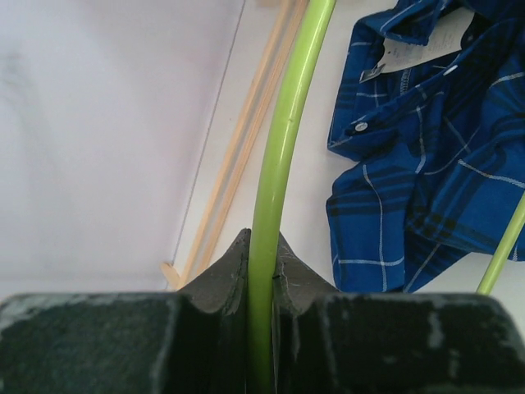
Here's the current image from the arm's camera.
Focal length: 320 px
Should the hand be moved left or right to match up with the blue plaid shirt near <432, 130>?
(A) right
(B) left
(A)
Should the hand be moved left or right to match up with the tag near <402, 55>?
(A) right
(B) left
(A)
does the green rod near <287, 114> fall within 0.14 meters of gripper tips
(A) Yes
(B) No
(A)
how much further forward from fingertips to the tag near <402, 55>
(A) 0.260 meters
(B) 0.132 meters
(A)
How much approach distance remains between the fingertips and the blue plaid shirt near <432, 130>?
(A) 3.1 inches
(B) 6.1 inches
(B)
